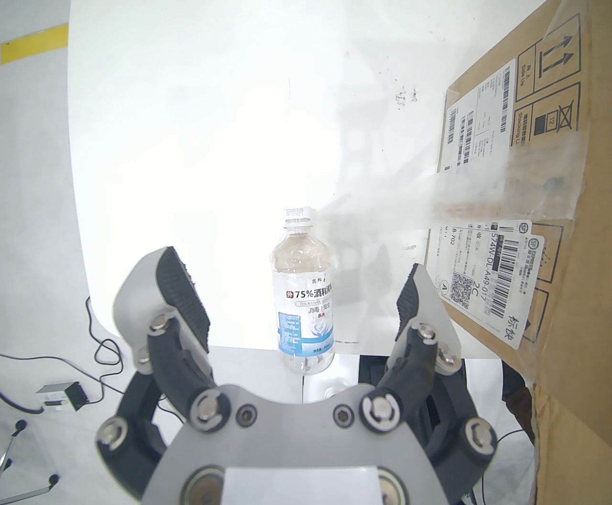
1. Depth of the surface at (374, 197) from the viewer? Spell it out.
Twenty-seven centimetres.
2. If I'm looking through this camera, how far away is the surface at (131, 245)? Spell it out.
Twenty-nine centimetres.
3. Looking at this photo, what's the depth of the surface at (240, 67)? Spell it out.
Twenty-four centimetres.
